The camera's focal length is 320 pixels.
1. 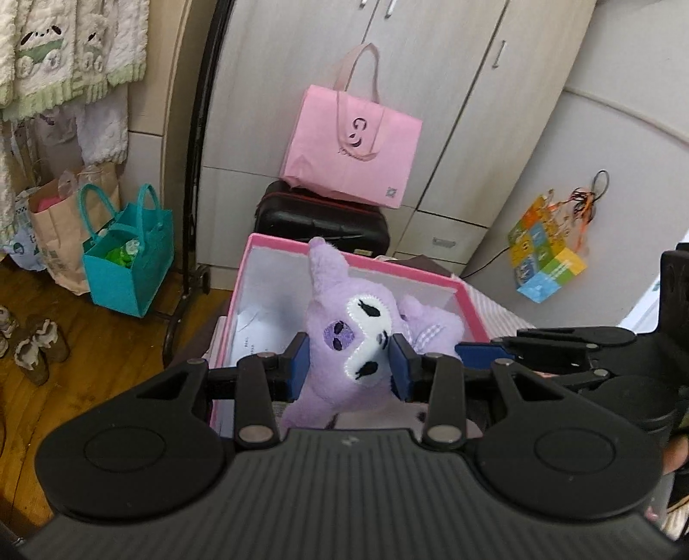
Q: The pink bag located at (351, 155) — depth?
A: The camera is 0.769 metres from the pink bag located at (351, 155).
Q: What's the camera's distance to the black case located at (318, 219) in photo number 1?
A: The black case located at (318, 219) in photo number 1 sits about 0.786 metres away.
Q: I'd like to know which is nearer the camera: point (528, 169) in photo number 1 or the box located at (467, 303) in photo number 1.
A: The box located at (467, 303) in photo number 1 is closer.
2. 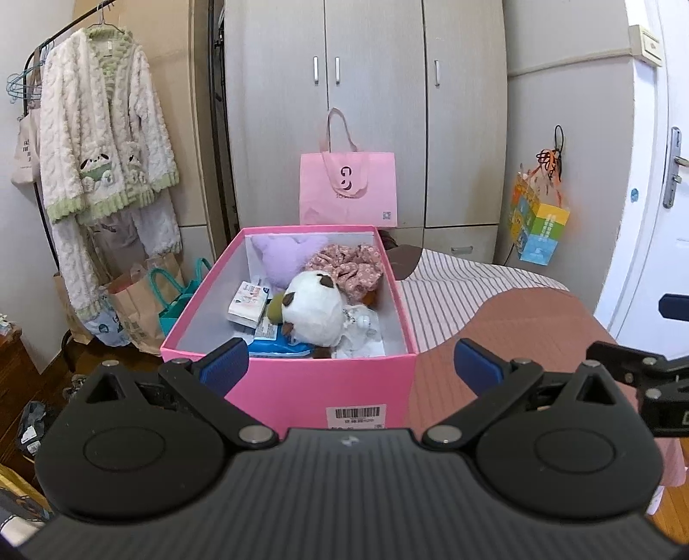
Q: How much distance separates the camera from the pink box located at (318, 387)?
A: It's 0.228 metres away.
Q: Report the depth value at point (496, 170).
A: The depth is 1.142 metres.
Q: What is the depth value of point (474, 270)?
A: It's roughly 0.605 metres from the lens.
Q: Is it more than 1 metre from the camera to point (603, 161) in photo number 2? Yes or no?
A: no
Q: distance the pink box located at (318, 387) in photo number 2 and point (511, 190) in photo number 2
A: 1.200 metres or so.
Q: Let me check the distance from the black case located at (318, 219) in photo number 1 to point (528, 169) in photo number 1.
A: Around 0.803 metres.
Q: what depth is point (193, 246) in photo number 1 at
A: Somewhere near 1.039 metres.
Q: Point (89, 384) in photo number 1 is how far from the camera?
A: It's roughly 0.690 metres from the lens.
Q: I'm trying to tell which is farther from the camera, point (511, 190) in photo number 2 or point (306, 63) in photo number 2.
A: Point (511, 190) in photo number 2, I'd say.
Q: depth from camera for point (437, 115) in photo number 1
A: I'd estimate 0.845 metres.
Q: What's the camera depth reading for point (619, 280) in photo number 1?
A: Roughly 0.591 metres.
